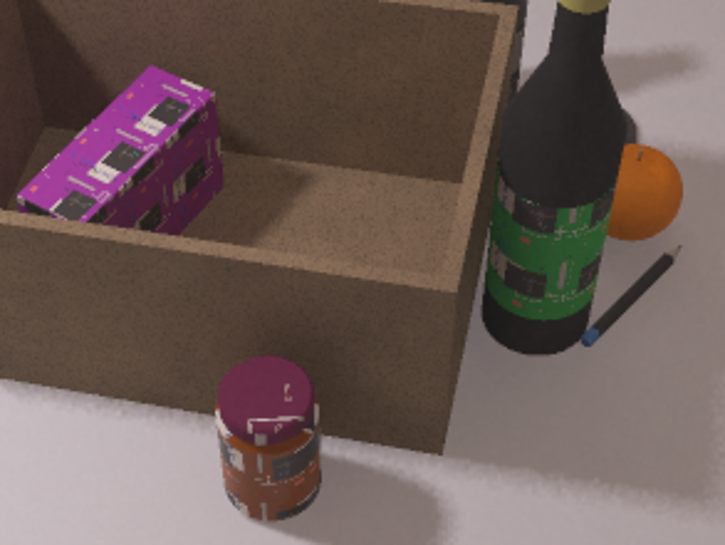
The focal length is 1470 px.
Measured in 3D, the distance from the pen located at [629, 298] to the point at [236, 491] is 32.4 cm.
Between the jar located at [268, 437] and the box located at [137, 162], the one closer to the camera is the jar.
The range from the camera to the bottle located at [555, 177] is 91.2 cm.
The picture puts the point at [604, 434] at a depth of 100.2 cm.
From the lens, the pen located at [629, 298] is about 106.8 cm away.
